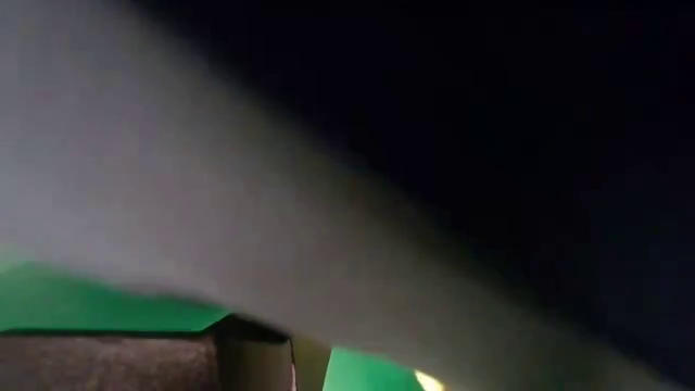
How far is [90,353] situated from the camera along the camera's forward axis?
1.42 inches

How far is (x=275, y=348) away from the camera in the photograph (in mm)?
52

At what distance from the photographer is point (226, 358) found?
1.45 inches

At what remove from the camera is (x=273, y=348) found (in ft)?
0.169

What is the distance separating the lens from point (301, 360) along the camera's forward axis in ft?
0.211

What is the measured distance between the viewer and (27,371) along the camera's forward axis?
0.037 m

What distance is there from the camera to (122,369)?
0.037 m

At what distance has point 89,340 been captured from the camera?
0.116 feet

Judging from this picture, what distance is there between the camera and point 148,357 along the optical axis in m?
0.036

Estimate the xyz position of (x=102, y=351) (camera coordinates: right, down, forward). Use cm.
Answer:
(-2.6, 1.6, 3.6)
